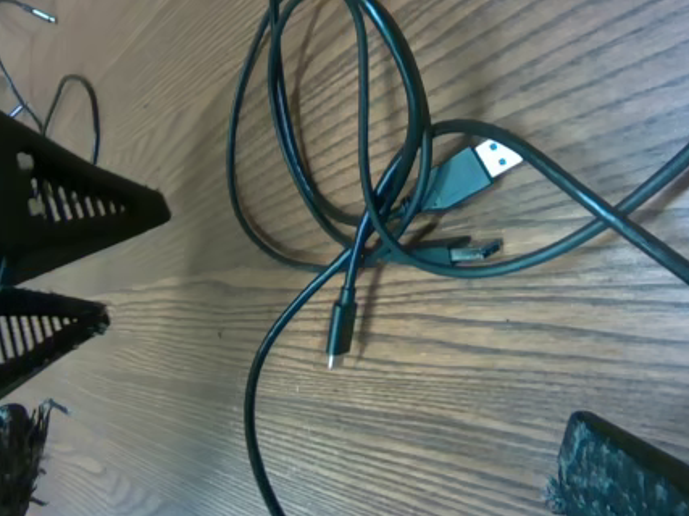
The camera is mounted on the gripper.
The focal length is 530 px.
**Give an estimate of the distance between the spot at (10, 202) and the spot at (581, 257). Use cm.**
18.6

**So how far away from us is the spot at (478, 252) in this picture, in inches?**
7.3

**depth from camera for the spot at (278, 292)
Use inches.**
11.1

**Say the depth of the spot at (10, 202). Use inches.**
6.5

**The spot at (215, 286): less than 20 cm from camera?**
no

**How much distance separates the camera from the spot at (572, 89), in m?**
0.171

